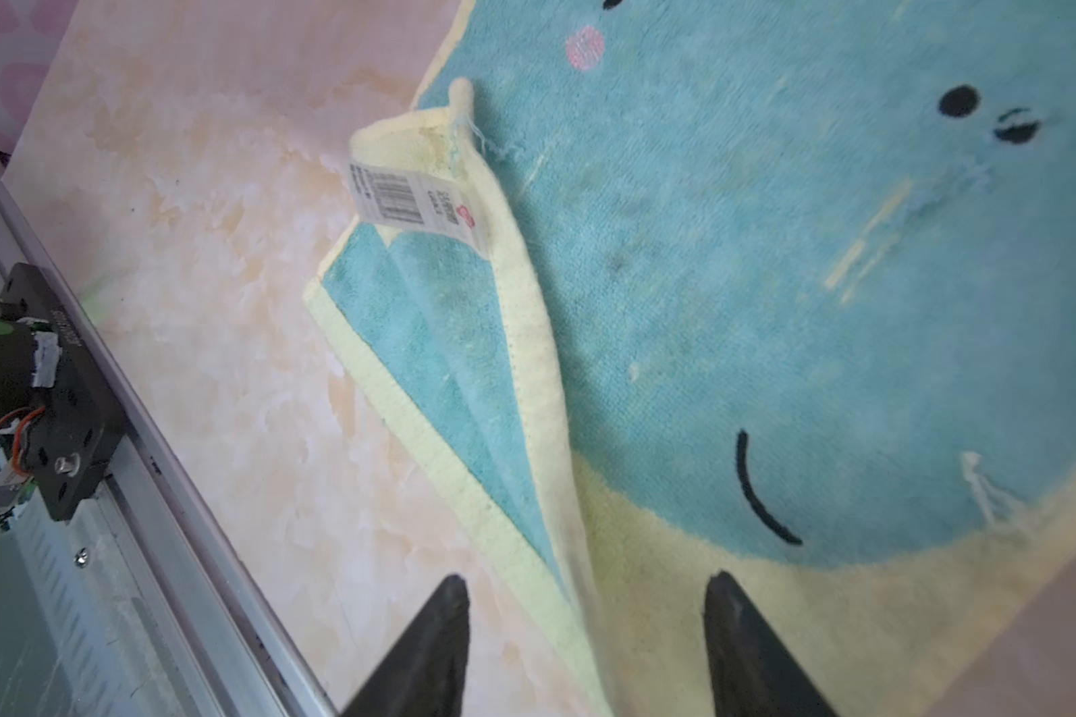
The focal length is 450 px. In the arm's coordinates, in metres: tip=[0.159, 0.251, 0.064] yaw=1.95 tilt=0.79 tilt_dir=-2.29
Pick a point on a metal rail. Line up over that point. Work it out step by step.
Metal rail: at (169, 469)
Where the gripper would land: (642, 551)
Offset right in the image ≈ -0.262 m
Offset up in the image ≈ 0.018 m
Image right, in the arm's axes = (cos(yaw), sin(yaw)) = (cos(1.95), sin(1.95)) = (-0.370, 0.929)
Image up, in the arm's axes = (-sin(yaw), cos(yaw)) = (-0.929, -0.370)
Move = offset right × image right + offset up × image up = -0.262 × (-0.370, 0.929) + 0.018 × (-0.929, -0.370) = (0.080, -0.250) m
Target = tip + move = (0.159, 0.251) + (0.080, -0.250) = (0.239, 0.001) m
Length of the move = √(0.080² + (-0.250)²) = 0.262 m
Already lined up (within 0.02 m)? 0.262 ≥ 0.02, so no
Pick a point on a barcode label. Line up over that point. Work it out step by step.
Barcode label: at (414, 206)
Where the gripper would land: (642, 551)
Offset right in the image ≈ -0.066 m
Offset up in the image ≈ 0.104 m
Image right, in the arm's axes = (cos(yaw), sin(yaw)) = (cos(1.95), sin(1.95)) = (-0.370, 0.929)
Image up, in the arm's axes = (-sin(yaw), cos(yaw)) = (-0.929, -0.370)
Move = offset right × image right + offset up × image up = -0.066 × (-0.370, 0.929) + 0.104 × (-0.929, -0.370) = (-0.072, -0.100) m
Target = tip + move = (0.159, 0.251) + (-0.072, -0.100) = (0.087, 0.151) m
Length of the move = √((-0.072)² + (-0.100)²) = 0.123 m
Already lined up (within 0.02 m)? 0.123 ≥ 0.02, so no
